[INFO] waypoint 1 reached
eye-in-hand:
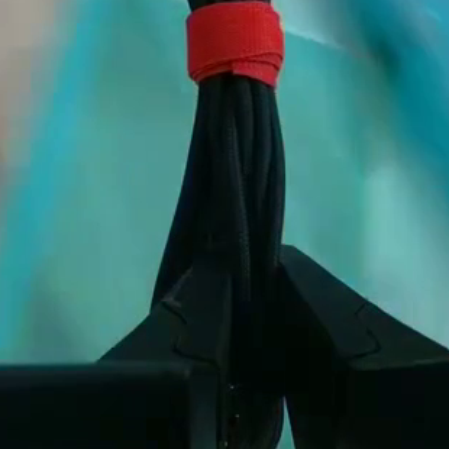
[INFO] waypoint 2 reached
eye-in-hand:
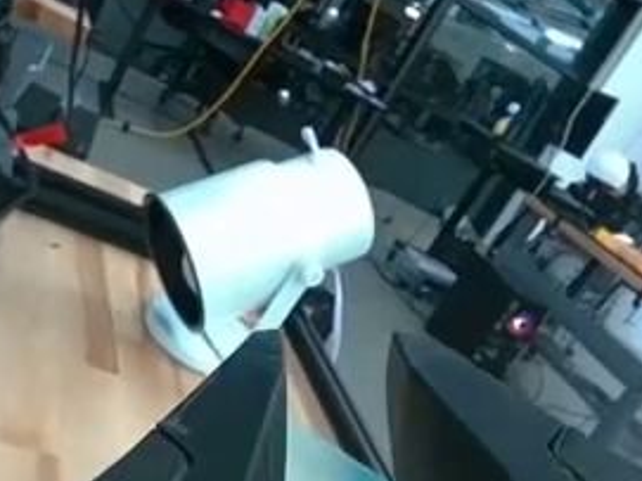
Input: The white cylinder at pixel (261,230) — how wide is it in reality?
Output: My estimate is 4.5 in.
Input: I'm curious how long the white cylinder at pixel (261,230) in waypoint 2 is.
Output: 7.7 in.
